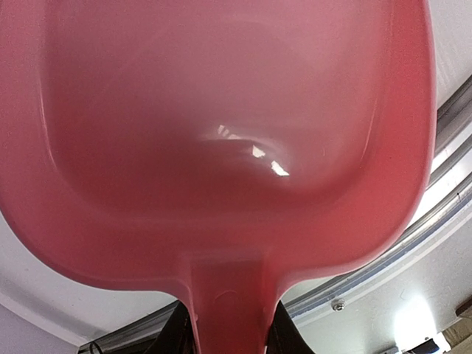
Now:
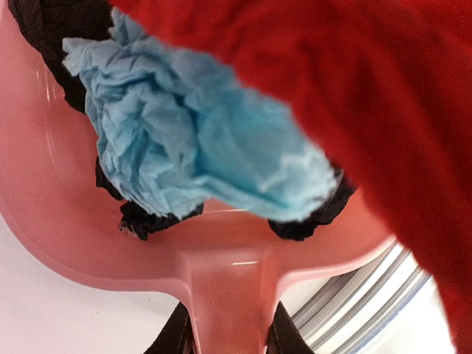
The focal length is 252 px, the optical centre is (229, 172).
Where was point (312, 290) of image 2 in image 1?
hidden
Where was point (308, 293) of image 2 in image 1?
hidden
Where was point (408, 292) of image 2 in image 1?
[420, 233]
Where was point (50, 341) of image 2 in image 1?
hidden
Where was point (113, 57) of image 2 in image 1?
out of view
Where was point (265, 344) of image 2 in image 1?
on the gripper
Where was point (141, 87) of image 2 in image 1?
out of view
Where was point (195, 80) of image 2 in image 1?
out of view
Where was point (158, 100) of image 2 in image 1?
out of view
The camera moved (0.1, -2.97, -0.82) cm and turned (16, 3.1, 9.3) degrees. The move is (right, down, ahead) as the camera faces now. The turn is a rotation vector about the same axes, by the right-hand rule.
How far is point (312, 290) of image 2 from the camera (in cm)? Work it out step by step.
Same point in image 1: hidden, so can't triangulate
Depth ≈ 13.3 cm
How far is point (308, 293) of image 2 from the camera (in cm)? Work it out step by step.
Same point in image 1: hidden, so can't triangulate
Depth ≈ 13.3 cm
